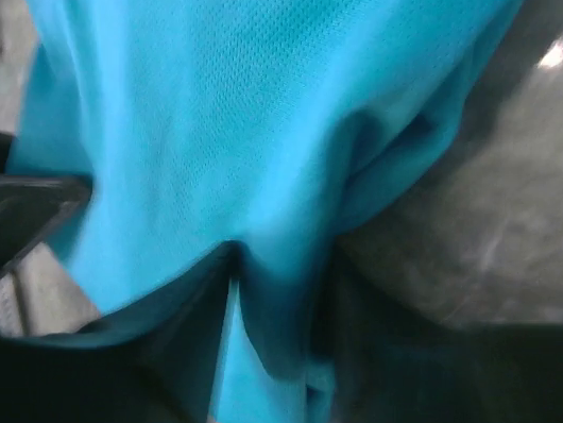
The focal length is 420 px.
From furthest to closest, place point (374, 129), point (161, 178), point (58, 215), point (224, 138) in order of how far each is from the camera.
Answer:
point (58, 215) > point (161, 178) > point (224, 138) > point (374, 129)

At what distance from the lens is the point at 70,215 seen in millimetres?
217

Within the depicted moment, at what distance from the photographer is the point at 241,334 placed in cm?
14.4

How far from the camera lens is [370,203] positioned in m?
0.116

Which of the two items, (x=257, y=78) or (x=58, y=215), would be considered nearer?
(x=257, y=78)

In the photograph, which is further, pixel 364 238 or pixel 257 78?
pixel 364 238

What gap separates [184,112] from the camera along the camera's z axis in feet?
0.450

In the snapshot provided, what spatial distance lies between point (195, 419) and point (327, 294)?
4.8 cm

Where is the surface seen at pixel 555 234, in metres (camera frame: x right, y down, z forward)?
(0.065, 0.005, 0.098)

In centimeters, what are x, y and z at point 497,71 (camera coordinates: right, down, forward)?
(5.1, -3.3, 9.6)

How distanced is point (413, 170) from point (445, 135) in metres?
0.012

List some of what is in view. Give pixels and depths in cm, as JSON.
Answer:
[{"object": "cloth", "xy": [252, 115], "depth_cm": 12.0}]

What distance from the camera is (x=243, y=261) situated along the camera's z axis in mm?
132

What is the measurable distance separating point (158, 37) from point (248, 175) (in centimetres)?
5.5

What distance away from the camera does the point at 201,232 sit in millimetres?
150

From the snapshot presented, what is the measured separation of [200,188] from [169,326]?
0.073 metres

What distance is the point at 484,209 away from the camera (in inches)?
4.23

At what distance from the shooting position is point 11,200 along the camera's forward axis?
0.209 m
